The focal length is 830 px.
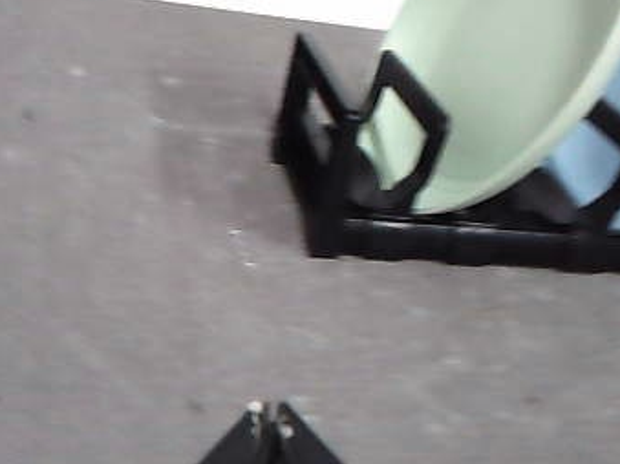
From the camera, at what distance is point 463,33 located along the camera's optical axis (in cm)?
50.9

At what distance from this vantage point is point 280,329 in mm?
358

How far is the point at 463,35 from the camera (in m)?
0.508

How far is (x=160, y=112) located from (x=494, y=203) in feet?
0.703

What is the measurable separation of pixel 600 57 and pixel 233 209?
190 mm

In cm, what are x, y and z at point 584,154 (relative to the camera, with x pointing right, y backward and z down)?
(16.4, -51.0, -4.6)

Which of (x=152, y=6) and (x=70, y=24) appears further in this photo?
(x=152, y=6)

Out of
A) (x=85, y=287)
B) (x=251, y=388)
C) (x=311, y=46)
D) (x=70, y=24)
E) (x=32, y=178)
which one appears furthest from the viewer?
(x=70, y=24)

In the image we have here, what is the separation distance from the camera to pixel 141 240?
0.393 metres

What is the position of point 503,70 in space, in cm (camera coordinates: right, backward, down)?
(10.5, -46.4, -8.8)

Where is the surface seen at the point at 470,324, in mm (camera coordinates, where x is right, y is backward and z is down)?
(76, -394, 44)

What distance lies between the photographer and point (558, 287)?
44.3 centimetres

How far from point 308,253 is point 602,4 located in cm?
18.3

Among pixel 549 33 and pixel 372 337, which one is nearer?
pixel 372 337

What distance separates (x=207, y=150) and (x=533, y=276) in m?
0.199

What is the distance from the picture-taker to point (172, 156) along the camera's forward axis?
47.6 cm

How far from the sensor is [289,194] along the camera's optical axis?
0.469 m

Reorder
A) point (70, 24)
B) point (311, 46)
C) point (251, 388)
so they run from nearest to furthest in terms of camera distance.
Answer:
point (251, 388)
point (311, 46)
point (70, 24)

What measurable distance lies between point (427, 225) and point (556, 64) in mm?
101

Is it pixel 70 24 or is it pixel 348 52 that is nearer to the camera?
pixel 70 24

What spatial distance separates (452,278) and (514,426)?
108mm

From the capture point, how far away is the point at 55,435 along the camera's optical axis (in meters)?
0.277

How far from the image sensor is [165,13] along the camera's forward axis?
2.298 feet
